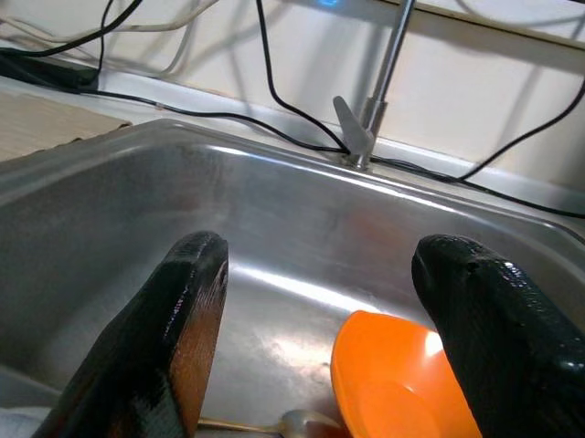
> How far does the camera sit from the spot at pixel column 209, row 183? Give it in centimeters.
44.7 cm
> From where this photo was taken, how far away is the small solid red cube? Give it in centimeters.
small solid red cube not found
